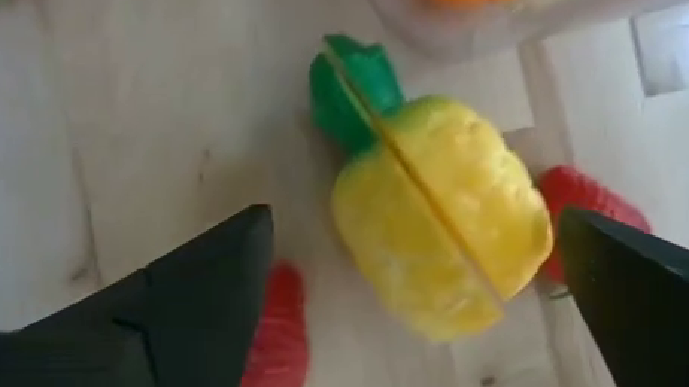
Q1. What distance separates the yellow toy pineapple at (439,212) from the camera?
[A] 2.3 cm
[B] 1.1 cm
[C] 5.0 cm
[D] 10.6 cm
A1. [D]

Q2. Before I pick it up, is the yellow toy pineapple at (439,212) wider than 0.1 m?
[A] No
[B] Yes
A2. [A]

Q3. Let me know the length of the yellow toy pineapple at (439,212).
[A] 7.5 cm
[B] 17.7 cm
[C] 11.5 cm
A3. [A]

